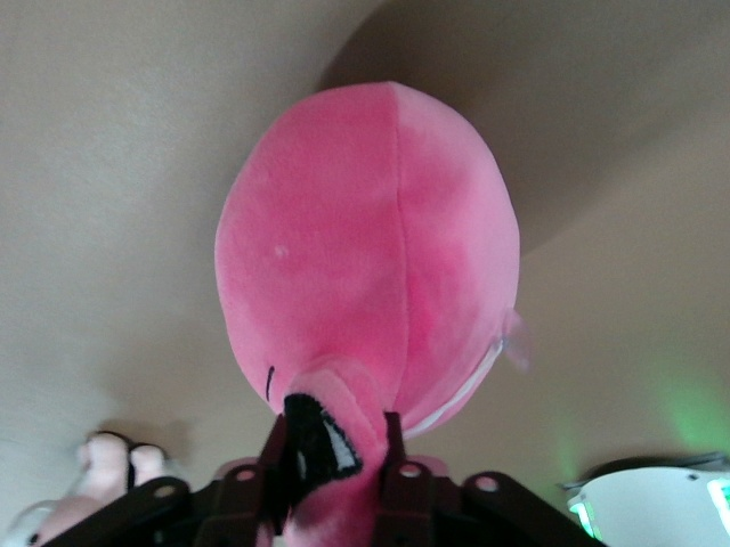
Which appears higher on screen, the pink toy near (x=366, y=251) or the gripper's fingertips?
The pink toy near (x=366, y=251)
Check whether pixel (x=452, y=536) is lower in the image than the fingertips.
Yes
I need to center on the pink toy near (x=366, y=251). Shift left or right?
Right
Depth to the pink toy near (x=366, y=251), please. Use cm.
14.5 centimetres
